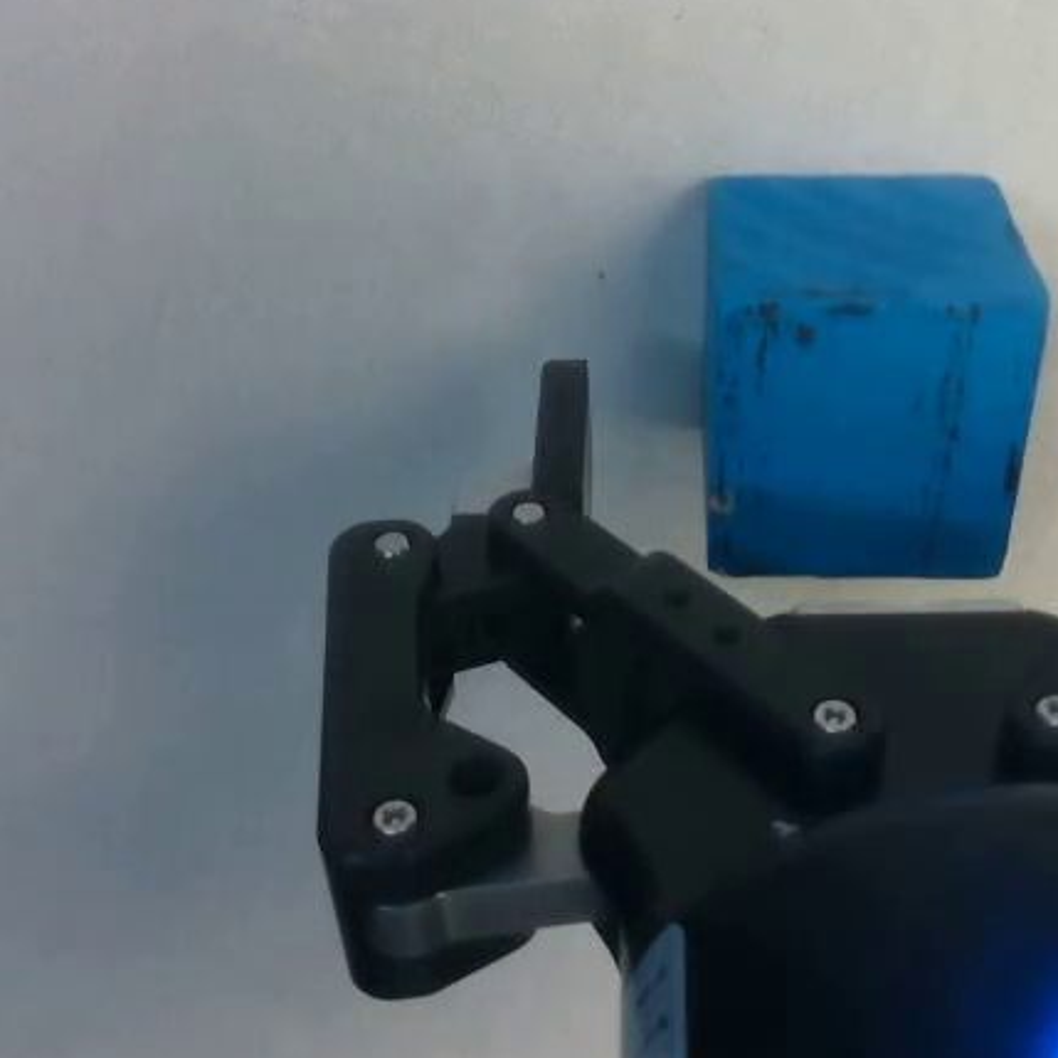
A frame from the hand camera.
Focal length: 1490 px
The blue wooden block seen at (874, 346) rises 0.054 metres from the table.
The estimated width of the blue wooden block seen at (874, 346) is 0.048 metres.
